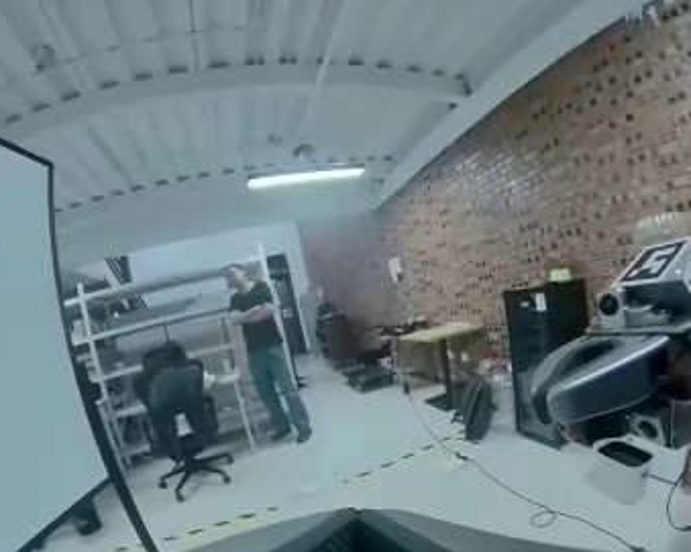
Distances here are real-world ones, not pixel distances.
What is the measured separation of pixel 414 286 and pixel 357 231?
1.788 meters

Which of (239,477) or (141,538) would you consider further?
(239,477)

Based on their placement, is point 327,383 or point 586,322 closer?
point 586,322

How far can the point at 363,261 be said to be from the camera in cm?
523.8

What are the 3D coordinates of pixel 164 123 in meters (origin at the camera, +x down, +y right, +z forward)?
(-1.321, -1.473, 2.323)

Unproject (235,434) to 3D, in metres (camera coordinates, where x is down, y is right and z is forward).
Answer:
(1.740, -1.267, 3.030)

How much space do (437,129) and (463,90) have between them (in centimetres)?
49.2

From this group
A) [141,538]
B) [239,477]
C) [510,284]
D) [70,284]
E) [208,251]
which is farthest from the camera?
[208,251]

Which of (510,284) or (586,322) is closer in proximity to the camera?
(586,322)

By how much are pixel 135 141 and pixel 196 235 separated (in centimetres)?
151.3

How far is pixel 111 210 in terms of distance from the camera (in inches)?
120.46

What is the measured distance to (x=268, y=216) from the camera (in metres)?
4.007

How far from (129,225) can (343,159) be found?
2729 millimetres

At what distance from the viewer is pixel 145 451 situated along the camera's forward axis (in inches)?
101.44

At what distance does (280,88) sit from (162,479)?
3.209 metres

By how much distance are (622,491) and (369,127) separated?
11.812ft

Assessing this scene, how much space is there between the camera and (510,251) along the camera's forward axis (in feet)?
7.759

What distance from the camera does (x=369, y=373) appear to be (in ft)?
13.244

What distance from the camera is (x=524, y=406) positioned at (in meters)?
1.797

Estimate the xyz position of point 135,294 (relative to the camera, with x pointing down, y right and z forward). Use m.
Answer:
(0.117, -2.362, 3.125)

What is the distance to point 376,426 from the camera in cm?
259.6

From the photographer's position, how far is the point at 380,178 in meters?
4.283

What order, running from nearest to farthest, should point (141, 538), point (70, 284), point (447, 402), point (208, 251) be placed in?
point (141, 538) < point (447, 402) < point (70, 284) < point (208, 251)
